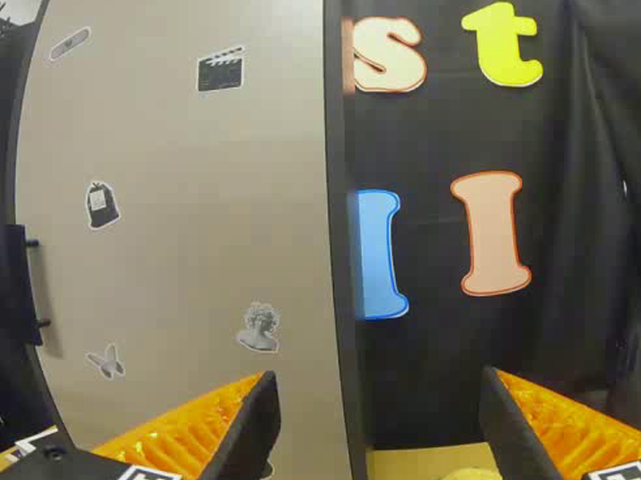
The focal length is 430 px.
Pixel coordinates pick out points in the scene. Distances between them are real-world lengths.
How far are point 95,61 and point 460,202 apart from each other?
2.531 ft

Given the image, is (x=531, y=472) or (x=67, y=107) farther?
(x=67, y=107)

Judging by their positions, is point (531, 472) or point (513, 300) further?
point (513, 300)

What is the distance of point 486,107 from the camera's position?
0.86 meters

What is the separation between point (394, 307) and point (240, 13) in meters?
0.71

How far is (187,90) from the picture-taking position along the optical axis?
35.1cm

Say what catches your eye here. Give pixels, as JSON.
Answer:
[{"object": "handle", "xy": [24, 282]}]

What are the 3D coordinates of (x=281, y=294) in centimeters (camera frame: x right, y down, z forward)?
(-3.4, 5.3, 35.6)

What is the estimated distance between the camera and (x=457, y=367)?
35.46 inches

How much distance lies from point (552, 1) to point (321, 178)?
0.98 metres

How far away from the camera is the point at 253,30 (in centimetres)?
34.1

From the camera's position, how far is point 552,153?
0.83 metres

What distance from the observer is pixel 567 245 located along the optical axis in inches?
32.01

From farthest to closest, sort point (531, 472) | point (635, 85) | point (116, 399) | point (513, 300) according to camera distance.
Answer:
point (513, 300), point (635, 85), point (116, 399), point (531, 472)

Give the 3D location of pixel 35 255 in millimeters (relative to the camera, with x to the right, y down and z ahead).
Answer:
(-316, 27, 384)

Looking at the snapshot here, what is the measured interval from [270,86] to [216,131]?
0.07 m

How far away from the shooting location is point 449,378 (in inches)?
35.59

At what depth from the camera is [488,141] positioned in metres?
0.86
